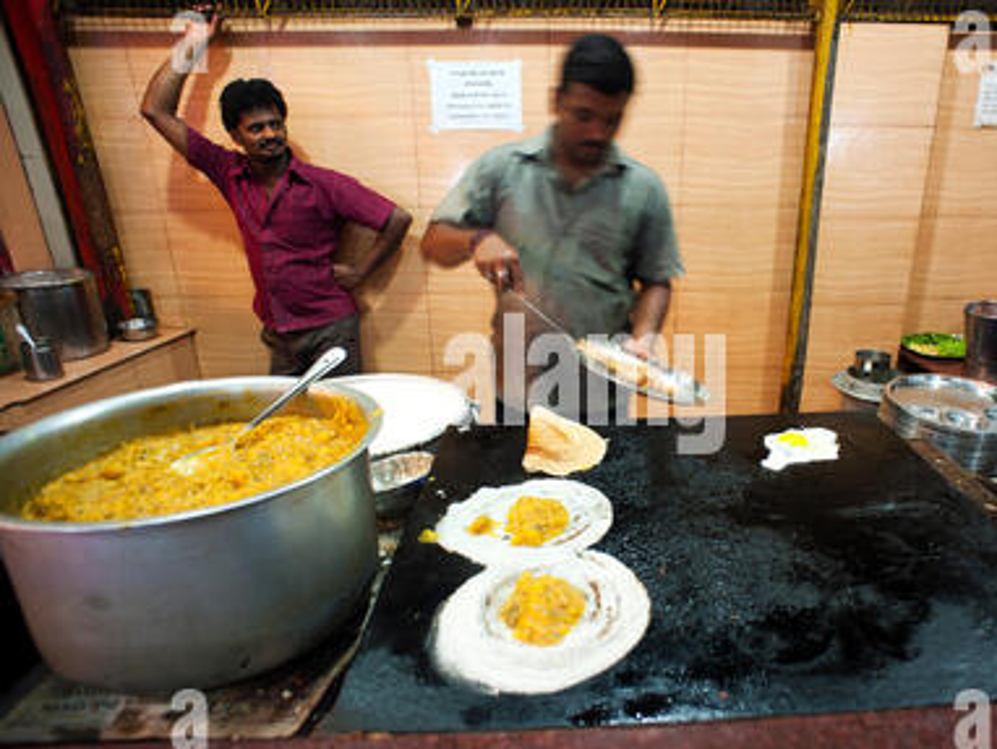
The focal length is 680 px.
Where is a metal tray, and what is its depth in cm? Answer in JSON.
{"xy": [640, 374], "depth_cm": 122.8}
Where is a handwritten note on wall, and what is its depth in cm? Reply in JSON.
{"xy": [476, 95], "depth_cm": 201.9}
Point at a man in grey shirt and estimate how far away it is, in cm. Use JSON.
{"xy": [565, 236], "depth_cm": 156.5}
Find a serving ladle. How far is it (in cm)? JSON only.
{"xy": [262, 416], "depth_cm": 94.4}
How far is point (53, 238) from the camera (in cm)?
210.9
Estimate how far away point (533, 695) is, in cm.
80.7
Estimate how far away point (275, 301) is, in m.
2.084
